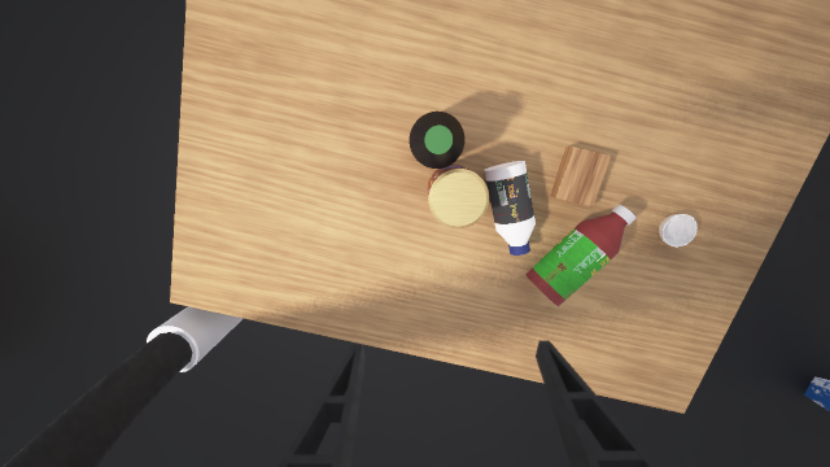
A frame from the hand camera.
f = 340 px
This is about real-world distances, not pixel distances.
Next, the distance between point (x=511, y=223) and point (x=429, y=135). 18.7 cm.
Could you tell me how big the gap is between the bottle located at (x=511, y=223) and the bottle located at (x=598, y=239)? 2.5 cm.
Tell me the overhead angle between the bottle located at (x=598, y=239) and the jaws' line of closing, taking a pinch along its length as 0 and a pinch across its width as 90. 46 deg.
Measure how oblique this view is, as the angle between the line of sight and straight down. 14 deg.
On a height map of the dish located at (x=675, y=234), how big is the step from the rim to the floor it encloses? 1.8 cm.
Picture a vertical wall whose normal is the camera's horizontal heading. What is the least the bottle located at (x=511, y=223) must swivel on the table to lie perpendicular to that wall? 19 deg.
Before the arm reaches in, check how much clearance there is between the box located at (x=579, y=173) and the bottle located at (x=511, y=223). 3.7 cm.
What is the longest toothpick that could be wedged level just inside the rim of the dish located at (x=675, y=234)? 4.8 cm.
